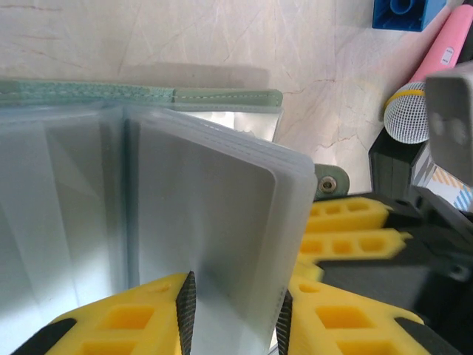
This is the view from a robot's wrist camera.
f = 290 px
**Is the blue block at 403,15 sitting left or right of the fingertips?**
right

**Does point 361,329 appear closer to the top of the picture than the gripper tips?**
no

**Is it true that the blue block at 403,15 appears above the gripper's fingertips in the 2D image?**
yes

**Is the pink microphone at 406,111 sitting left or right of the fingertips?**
right

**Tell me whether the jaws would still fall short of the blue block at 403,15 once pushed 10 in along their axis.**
no

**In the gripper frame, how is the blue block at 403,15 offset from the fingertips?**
0.109 m to the right; 0.086 m up; 0.142 m forward

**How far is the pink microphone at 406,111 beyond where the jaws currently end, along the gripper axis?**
0.187 m

